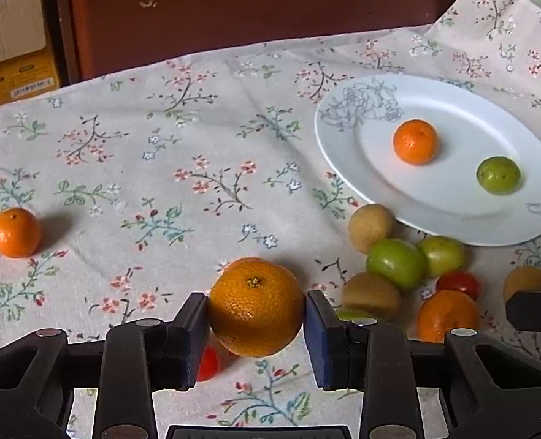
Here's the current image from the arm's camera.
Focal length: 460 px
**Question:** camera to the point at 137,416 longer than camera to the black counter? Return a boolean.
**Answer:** I can't find the black counter in this picture.

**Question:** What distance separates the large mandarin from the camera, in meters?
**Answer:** 0.137 m

